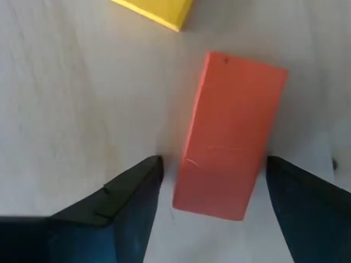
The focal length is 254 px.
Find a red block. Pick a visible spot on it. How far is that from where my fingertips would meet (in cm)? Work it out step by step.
Where the fingertips would meet: pixel (217, 169), depth ≈ 11.0 cm
Red block: pixel (227, 134), depth ≈ 9.0 cm
Forward = object depth − fingertip depth = 9.0 − 11.0 = -2.0 cm
Right of the fingertips ≈ 0.2 cm
Down from the fingertips ≈ -1.6 cm
Straight-line distance = √(forward² + right² + down²) = √((-2.0)² + 0.2² + (-1.6)²) = 2.6 cm
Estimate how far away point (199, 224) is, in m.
0.113
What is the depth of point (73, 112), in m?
0.100
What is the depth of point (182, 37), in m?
0.094
